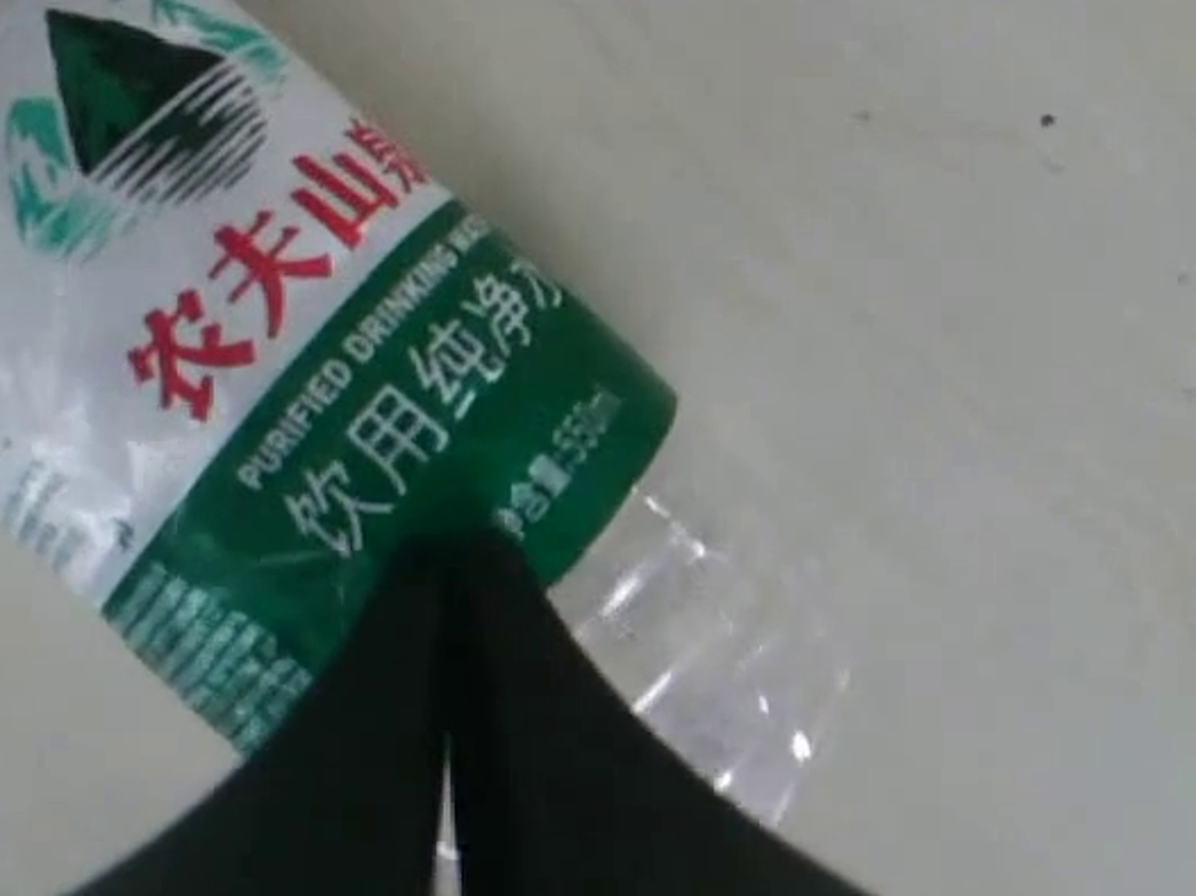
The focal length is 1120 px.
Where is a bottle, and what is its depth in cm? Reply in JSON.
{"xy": [158, 289], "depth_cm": 12.1}
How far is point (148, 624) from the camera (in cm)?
12.4
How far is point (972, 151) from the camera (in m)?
0.145
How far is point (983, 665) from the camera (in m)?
0.159
